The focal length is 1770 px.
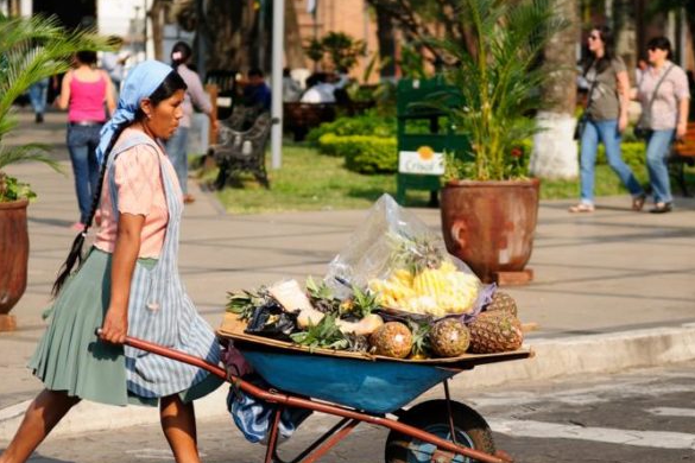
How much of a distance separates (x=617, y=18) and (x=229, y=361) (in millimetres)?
30358

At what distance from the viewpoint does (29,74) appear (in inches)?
405

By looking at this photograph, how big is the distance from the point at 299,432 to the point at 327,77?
32.0 metres

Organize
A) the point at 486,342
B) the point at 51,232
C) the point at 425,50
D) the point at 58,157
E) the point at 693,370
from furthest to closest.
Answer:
the point at 425,50
the point at 58,157
the point at 51,232
the point at 693,370
the point at 486,342

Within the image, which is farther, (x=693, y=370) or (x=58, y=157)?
(x=58, y=157)

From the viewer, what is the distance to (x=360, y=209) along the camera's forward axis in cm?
1860

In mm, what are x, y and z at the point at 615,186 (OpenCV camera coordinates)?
(3127, -519, 20703)

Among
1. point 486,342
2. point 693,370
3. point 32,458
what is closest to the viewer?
point 486,342

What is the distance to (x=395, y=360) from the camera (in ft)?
20.1

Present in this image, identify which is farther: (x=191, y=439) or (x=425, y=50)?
(x=425, y=50)

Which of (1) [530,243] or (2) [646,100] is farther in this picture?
(2) [646,100]

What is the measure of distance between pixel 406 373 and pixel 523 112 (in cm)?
677

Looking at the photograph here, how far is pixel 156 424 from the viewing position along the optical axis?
8398mm

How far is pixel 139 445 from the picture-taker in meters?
7.87

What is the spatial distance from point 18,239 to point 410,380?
4.69 m

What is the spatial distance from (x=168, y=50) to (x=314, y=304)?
23.6m

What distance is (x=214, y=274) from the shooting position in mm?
12912

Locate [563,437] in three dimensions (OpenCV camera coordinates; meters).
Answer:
(0.96, 0.92, 7.90)

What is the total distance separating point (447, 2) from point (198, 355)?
2298cm

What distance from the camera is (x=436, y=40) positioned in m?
13.3

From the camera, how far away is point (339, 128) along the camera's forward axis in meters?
27.6

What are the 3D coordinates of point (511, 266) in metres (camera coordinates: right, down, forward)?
(1.14, 0.24, 12.38)

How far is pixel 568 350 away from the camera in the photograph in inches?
383
